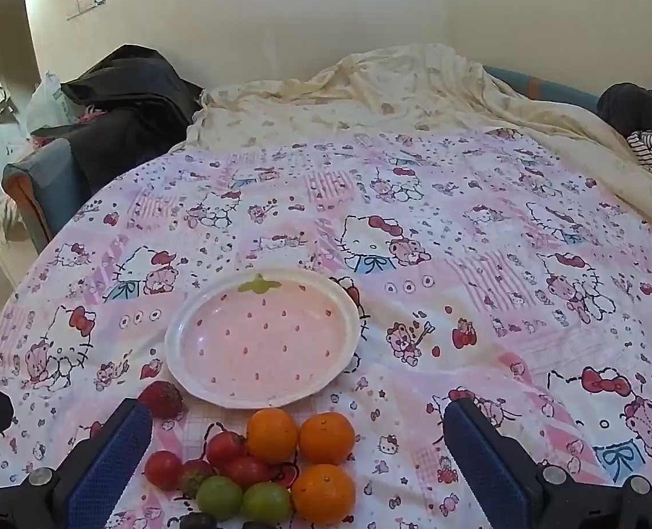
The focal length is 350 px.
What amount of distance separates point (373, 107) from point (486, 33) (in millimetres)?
708

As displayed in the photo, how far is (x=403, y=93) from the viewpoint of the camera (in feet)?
4.216

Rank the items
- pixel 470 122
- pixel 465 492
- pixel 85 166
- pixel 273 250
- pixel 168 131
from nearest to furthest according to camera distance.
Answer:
pixel 465 492, pixel 273 250, pixel 85 166, pixel 470 122, pixel 168 131

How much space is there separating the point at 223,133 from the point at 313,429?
106.3cm

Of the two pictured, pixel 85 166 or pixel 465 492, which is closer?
pixel 465 492

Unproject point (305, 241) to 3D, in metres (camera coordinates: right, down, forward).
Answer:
(-0.028, -0.032, 0.492)

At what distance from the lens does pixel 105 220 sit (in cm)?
52.3

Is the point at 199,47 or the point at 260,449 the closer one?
the point at 260,449

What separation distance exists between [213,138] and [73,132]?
47.1 cm

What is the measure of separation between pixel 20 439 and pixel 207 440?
8.04 inches

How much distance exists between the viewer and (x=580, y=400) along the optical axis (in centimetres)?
24.5

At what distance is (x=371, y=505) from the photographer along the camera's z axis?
0.206 meters

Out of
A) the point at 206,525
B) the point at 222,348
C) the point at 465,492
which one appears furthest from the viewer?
the point at 222,348

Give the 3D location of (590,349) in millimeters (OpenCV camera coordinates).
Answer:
(278, 78, 286)

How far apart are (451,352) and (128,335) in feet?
1.160

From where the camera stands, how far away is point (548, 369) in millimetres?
282

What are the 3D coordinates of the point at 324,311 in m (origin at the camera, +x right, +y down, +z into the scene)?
(-0.001, 0.051, 0.389)

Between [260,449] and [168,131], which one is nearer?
[260,449]

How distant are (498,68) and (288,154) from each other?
1033 millimetres

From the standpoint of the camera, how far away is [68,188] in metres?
0.561

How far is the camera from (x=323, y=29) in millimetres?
1422

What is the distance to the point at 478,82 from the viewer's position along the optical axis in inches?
47.00

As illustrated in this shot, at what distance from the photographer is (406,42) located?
1.491m
